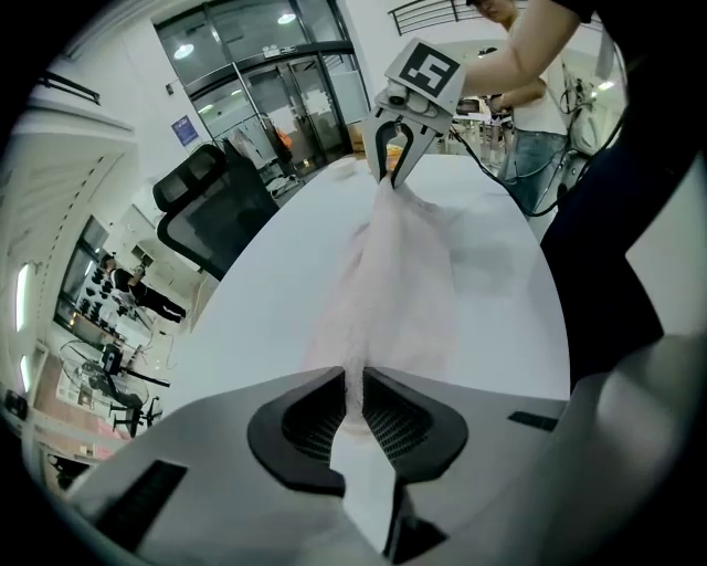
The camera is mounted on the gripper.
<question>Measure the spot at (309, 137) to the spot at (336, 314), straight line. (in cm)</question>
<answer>412.8 cm</answer>
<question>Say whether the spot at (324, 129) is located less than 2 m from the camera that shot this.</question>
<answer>no</answer>
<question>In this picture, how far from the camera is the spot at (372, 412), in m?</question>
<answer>0.090 m</answer>
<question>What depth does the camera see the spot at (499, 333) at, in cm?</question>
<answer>15.8 cm</answer>
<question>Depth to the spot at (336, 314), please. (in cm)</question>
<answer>22.9 cm</answer>
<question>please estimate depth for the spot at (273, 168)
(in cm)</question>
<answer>279.5 cm</answer>
